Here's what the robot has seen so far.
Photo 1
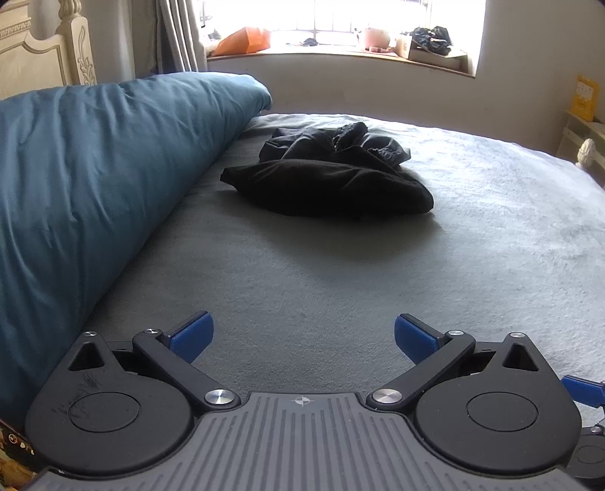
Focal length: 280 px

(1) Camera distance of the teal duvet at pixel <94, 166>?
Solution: 10.1 in.
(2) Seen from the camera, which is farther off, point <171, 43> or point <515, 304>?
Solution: Point <171, 43>.
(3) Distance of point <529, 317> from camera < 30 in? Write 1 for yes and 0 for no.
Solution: 1
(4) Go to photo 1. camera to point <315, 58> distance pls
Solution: 44.1 in.
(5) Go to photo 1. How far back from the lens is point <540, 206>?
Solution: 17.5 in.
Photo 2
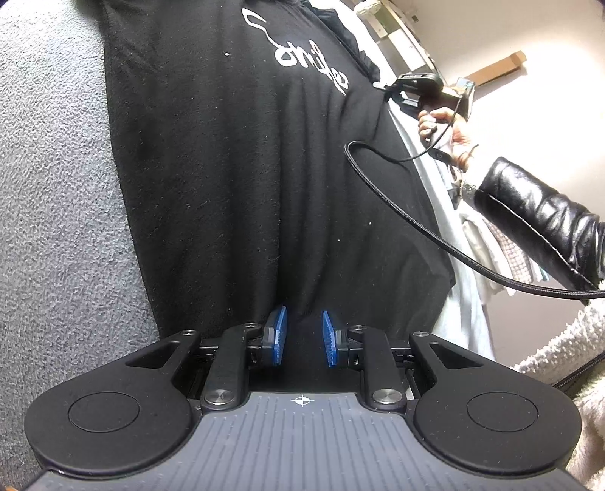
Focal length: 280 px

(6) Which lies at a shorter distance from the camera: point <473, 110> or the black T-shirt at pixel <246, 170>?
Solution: The black T-shirt at pixel <246, 170>.
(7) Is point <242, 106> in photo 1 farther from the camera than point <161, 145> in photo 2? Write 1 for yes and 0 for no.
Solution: 1
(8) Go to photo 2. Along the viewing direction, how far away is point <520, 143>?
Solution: 51.9 in.
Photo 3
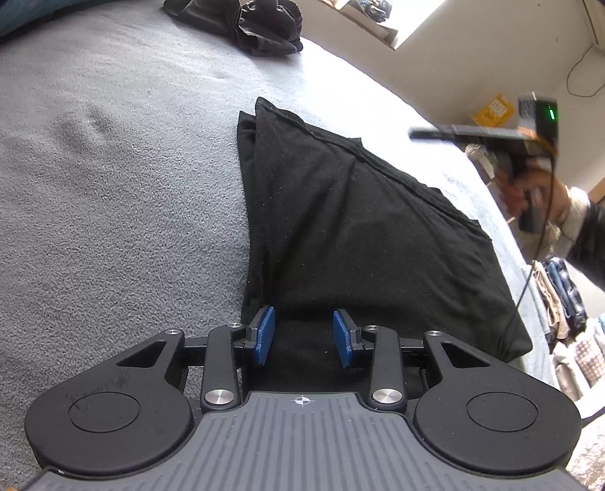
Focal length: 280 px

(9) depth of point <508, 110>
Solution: 48.5 in.
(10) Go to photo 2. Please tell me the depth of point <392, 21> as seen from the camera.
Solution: 45.6 in.
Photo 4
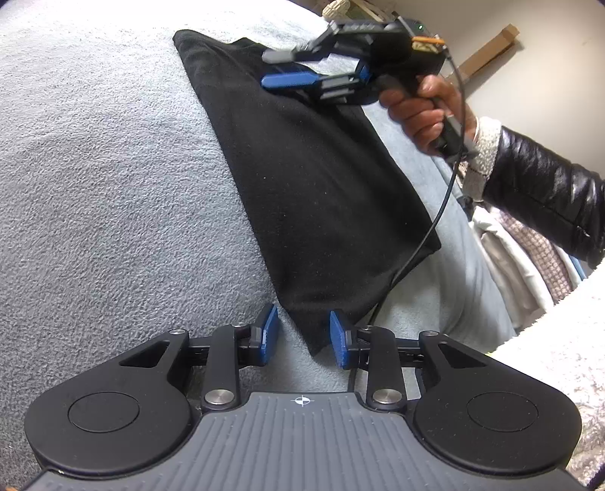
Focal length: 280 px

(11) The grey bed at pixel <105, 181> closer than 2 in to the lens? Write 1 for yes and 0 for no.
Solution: 0
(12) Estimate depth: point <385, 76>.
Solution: 10.7 in.
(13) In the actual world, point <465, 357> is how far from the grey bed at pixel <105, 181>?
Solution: 8.2 in.
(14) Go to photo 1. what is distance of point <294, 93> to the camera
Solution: 48.5 in.
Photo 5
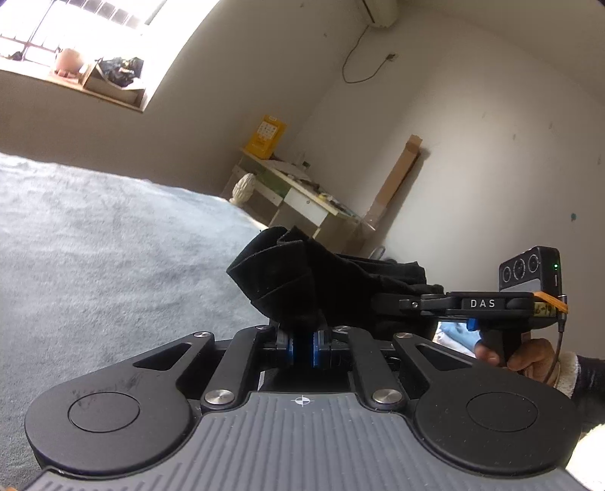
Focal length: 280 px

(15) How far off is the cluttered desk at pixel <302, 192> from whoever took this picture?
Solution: 58.9 in.
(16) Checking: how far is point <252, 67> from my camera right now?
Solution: 52.8 in.
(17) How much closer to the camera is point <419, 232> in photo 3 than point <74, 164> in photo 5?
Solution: 26.3 in.
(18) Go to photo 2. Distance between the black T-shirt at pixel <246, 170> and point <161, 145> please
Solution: 1.9 in.
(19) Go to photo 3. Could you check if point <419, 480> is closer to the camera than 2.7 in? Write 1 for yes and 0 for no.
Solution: 1
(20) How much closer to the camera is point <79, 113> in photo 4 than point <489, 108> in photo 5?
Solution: 49.0 in.
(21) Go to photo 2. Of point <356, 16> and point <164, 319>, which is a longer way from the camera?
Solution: Point <356, 16>.
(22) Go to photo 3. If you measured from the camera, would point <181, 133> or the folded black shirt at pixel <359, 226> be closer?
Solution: Point <181, 133>.
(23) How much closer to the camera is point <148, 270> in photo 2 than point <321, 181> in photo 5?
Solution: 69.7 in.
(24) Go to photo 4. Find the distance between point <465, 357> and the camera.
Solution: 3.1 in.
